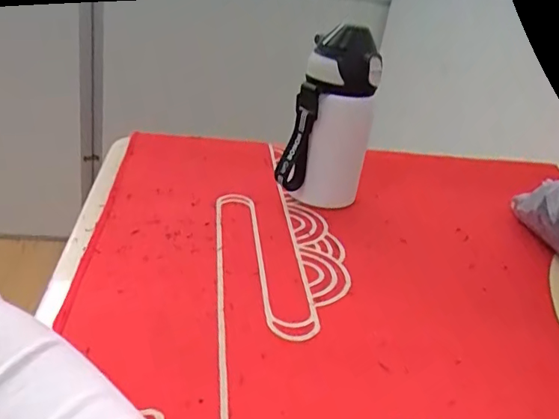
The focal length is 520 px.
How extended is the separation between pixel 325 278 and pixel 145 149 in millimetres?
309

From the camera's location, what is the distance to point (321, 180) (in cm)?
53.4

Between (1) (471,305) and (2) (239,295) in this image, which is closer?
(2) (239,295)

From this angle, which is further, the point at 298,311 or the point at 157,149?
the point at 157,149

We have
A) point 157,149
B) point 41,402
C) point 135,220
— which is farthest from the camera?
point 157,149

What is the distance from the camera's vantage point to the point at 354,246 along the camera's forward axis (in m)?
0.47

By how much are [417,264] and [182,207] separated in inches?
8.78

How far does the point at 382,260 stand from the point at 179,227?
0.590 feet

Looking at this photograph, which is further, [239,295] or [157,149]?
[157,149]

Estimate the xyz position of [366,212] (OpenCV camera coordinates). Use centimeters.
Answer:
(8.8, 0.3, 52.9)

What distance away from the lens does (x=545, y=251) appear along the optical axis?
517mm

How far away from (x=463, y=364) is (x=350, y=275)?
0.370 ft

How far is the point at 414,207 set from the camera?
550 millimetres

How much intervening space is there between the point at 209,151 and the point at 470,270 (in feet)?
1.04

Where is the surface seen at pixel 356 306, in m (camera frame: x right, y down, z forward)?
(0.057, 0.072, 0.386)

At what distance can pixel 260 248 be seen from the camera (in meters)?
0.44

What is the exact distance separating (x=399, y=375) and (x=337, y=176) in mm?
253

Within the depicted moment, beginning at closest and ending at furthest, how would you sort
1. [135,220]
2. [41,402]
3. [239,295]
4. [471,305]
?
[41,402] < [239,295] < [471,305] < [135,220]

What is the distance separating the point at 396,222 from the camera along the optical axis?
0.52 meters

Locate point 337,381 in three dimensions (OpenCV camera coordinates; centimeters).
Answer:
(3.5, 10.2, 31.1)

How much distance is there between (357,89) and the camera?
49.9 centimetres

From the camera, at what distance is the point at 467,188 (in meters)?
0.62

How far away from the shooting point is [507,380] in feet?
1.11
